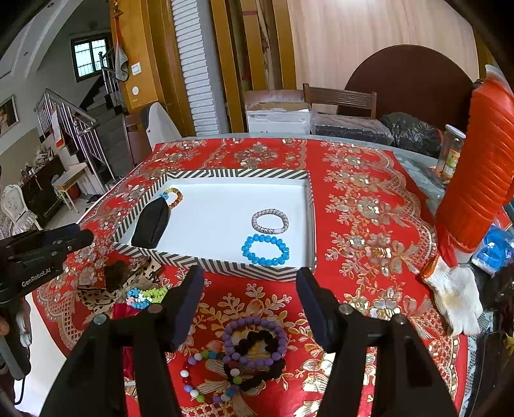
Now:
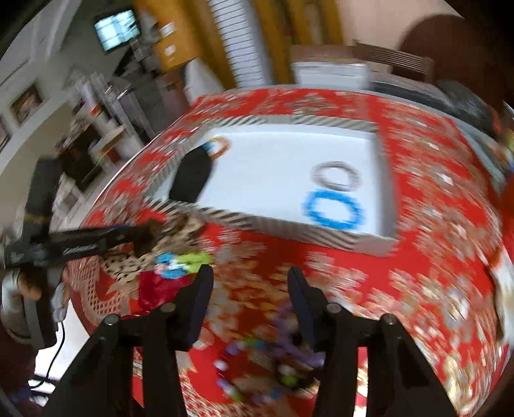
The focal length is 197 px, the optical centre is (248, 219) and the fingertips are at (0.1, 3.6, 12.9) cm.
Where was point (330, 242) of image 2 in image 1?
[262, 276]
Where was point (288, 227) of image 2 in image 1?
[229, 266]
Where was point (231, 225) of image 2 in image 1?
[185, 265]
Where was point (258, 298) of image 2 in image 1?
[208, 321]
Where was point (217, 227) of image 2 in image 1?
[173, 268]
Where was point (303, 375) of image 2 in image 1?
[250, 376]
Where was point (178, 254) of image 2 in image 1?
[144, 290]
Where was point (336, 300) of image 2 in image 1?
[269, 319]
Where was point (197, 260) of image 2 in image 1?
[159, 294]
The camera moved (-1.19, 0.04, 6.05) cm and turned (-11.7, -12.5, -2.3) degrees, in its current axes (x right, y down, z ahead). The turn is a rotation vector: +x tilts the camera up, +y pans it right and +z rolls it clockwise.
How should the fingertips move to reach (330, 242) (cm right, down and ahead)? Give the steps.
In image 1: (262, 276)
Lens distortion: too large to triangulate
Depth ≈ 17.7 cm
Right of the camera ≈ 7.9 cm
Down from the camera ≈ 2.3 cm
Offset = (right, down, depth) - fingertips = (7.9, 2.3, 17.7) - (0.1, 3.6, 12.9) = (7.8, -1.3, 4.8) cm
Between the fingers? no
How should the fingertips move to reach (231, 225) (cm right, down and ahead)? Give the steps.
In image 1: (185, 265)
Lens distortion: small
With the camera's turn undone = (185, 265) rotated by (11.7, 12.5, 2.3) degrees = (230, 221)
Shift in y = 221 - 225 = -4 px, too small to triangulate
Depth ≈ 22.5 cm
Right of the camera = (x - centre x) × depth / focal length = (231 - 248) × 22.5 / 197 = -1.9 cm
Down from the camera = (y - centre y) × depth / focal length = (225 - 219) × 22.5 / 197 = 0.7 cm
Offset = (right, down, depth) - fingertips = (-1.9, 0.7, 22.5) - (0.1, 3.6, 12.9) = (-2.0, -2.9, 9.6) cm
Between the fingers? no
